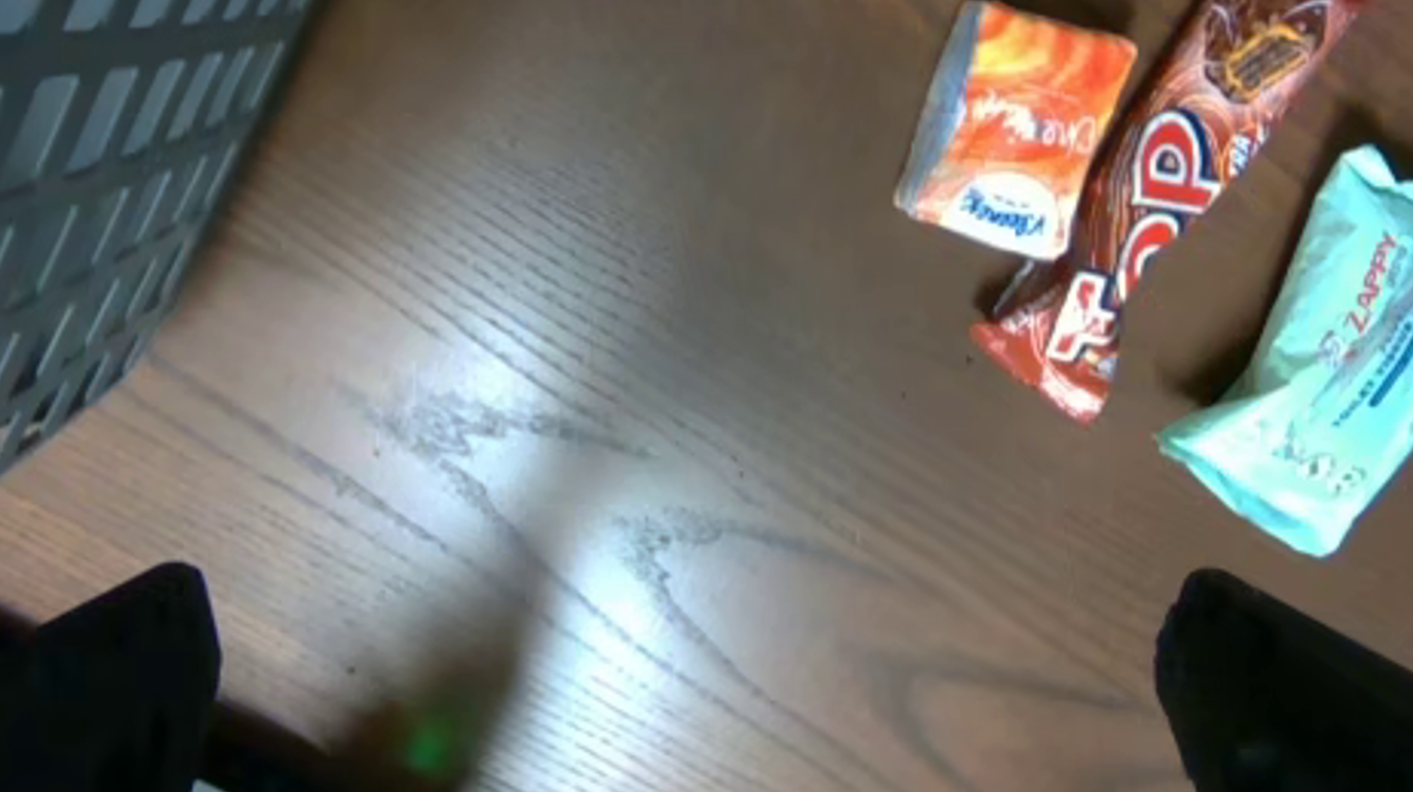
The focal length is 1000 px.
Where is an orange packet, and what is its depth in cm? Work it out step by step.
Location: (1029, 77)
Edge pixels: (972, 239), (1049, 23)
Size in pixels = √((1049 − 972)² + (239 − 23)²) = 229 px
Real size ≈ 7.1 cm
Distance = focal length × real size ÷ size in pixels = 1000 × 7.1 ÷ 229 = 31.0 cm
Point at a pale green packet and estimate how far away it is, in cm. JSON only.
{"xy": [1411, 267], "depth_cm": 30.8}
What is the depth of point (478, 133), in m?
0.358
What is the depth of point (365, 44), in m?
0.353
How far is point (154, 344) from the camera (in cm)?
38.5
